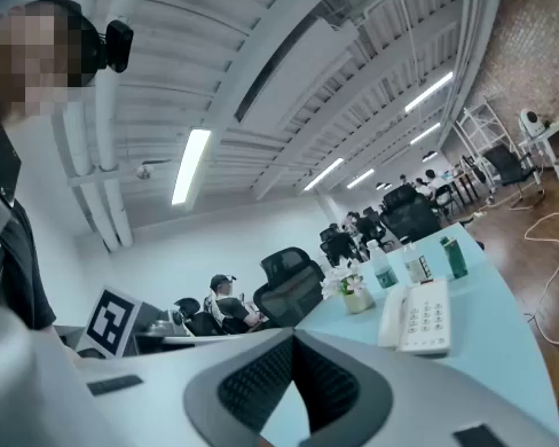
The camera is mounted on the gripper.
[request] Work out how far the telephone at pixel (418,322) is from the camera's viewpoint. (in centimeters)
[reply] Roughly 26.7 centimeters from the viewpoint.
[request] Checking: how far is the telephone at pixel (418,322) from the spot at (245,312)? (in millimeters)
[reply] It comes to 1633 millimeters.
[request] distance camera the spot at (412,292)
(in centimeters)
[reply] 35.1 centimeters or so.
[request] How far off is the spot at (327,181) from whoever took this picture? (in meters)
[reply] It's roughly 4.733 meters from the lens.
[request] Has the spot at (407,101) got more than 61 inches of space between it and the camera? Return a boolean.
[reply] true
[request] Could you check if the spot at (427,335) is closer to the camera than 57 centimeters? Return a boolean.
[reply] true
